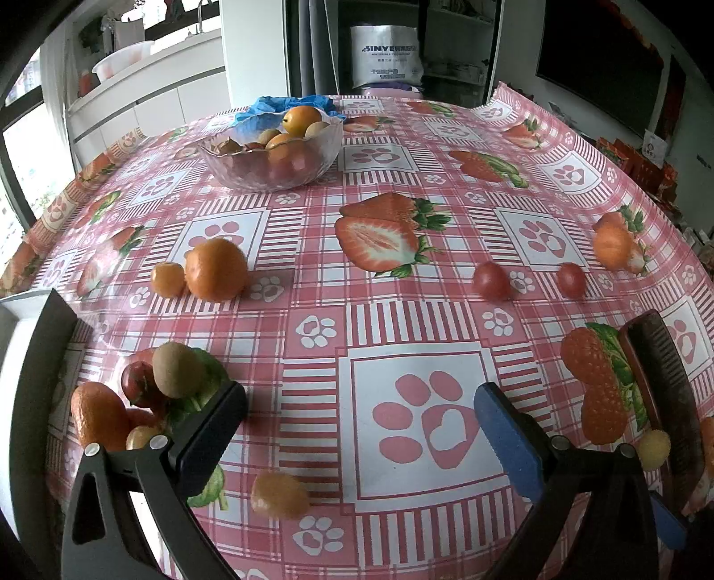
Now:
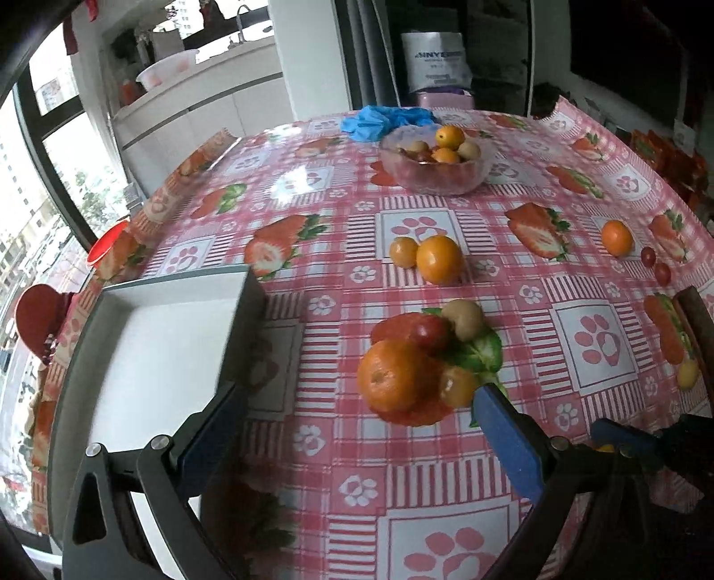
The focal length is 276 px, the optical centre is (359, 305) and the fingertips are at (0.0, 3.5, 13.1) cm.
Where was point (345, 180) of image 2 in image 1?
[189, 183]
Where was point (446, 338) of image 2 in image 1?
[151, 390]
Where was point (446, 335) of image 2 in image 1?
[150, 387]
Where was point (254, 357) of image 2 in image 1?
[57, 378]
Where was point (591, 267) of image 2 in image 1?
[462, 284]
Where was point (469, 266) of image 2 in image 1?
[245, 286]
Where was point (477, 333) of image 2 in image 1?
[195, 389]
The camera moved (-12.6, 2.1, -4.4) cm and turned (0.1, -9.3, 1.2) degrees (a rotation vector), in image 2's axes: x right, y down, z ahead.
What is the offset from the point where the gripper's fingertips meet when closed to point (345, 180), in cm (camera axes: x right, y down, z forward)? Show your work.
Match in image 1: (189, 183)
Lens distortion: too large to triangulate
Estimated depth ≈ 29.9 cm
Right of the camera ≈ -1.7 cm
Down from the camera ≈ -14.6 cm
From the fingertips = (right, down, depth) - fingertips = (-1.7, -14.6, 29.9) - (0.0, 3.5, 13.1) = (-1.7, -18.1, 16.8) cm
Between the fingers? no
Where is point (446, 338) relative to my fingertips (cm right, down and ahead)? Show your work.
Match in image 1: (151, 390)
Lens distortion: too large to triangulate
Estimated depth ≈ 15.1 cm
Right of the camera ≈ 4.9 cm
Down from the camera ≈ 1.9 cm
From the fingertips = (right, down, depth) - fingertips = (4.9, 1.9, 15.1) - (0.0, 3.5, 13.1) = (4.9, -1.6, 2.0) cm
Between the fingers? no
